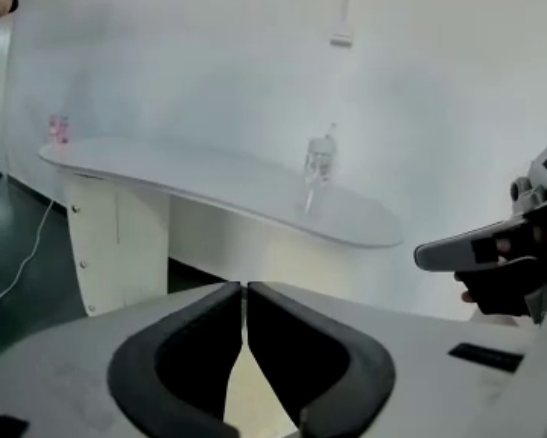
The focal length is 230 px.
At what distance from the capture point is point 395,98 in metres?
0.770

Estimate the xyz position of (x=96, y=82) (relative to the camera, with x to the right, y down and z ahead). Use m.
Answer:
(-0.978, -0.727, 0.891)

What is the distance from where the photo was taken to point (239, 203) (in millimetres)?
477

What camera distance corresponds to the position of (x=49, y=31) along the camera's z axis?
780mm

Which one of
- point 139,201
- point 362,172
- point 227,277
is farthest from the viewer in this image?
point 227,277

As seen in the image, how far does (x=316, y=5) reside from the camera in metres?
0.669

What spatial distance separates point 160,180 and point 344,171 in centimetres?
69.3

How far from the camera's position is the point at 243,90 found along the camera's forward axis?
2.735ft

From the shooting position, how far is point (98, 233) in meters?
0.598

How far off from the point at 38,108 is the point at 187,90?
1.330 meters

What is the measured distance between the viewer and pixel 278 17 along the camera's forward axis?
2.309 ft

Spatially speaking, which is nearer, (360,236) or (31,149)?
(360,236)

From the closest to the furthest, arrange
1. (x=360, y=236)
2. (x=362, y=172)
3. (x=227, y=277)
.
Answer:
(x=360, y=236) < (x=362, y=172) < (x=227, y=277)

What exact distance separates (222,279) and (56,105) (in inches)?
60.87

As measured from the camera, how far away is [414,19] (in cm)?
63.7

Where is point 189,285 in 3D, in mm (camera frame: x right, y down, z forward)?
(-430, 359, 1158)

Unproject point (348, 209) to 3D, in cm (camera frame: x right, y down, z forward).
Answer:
(19.6, -2.2, 59.8)

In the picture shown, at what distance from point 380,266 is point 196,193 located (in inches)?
34.74

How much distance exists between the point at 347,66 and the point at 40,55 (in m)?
2.040

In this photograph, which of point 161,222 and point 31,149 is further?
point 31,149

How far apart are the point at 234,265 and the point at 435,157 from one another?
1.009m

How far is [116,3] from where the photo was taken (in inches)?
27.91
